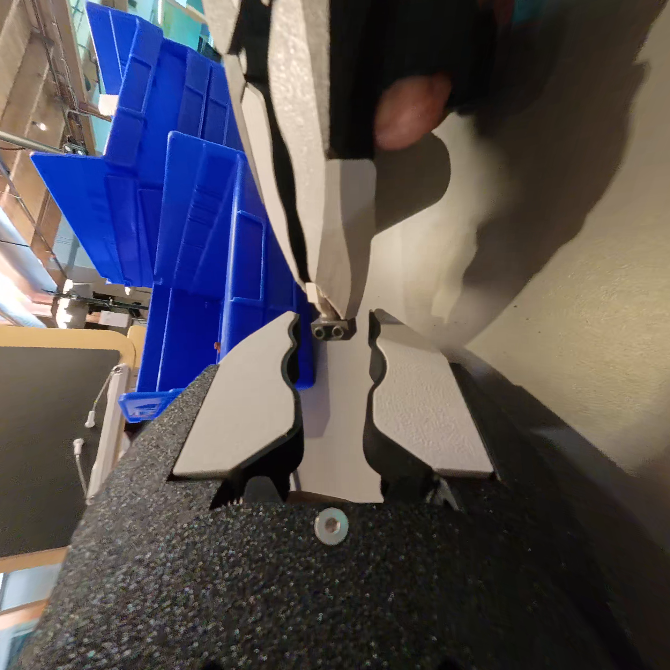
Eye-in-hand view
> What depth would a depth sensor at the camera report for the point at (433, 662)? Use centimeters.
3.6 cm.
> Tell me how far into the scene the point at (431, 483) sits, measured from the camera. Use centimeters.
6.3 cm.
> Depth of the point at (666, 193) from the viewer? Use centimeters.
8.0 cm.
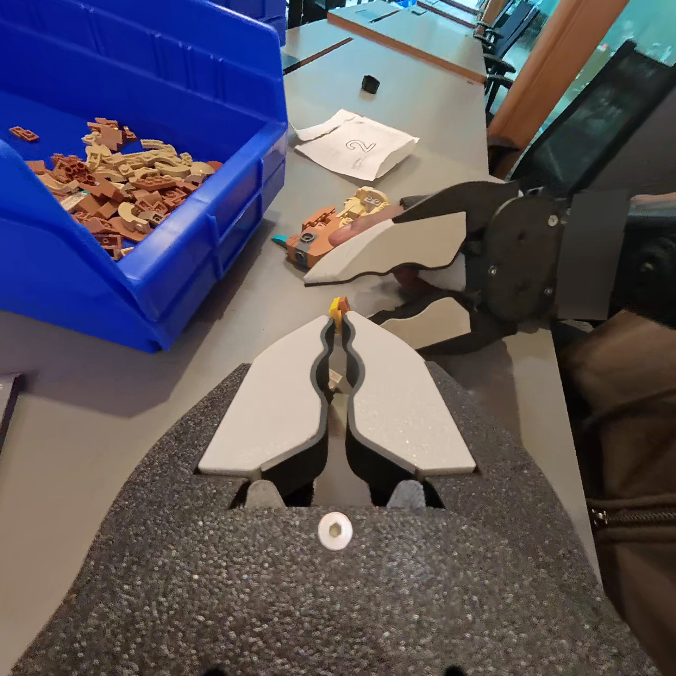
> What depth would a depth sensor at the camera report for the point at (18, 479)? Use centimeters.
13.4 cm.
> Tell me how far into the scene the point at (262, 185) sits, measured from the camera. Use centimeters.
21.3 cm.
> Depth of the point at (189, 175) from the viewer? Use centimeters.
22.5 cm.
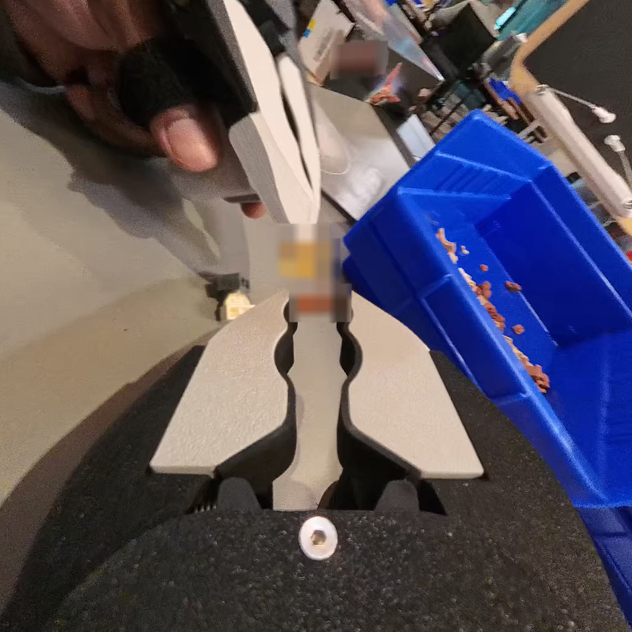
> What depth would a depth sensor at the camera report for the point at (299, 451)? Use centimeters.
16.3 cm.
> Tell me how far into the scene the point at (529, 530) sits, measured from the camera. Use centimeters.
5.5 cm.
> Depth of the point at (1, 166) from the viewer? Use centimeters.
14.3 cm.
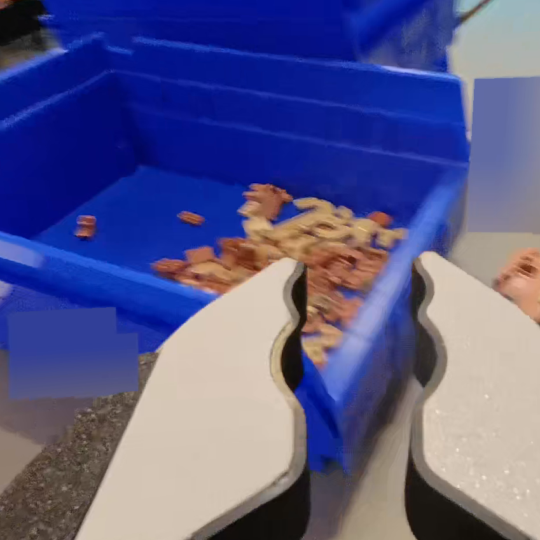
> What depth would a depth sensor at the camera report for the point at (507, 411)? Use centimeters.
7.4 cm.
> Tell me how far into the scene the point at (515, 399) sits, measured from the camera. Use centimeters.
7.6 cm.
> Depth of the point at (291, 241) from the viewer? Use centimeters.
33.7 cm.
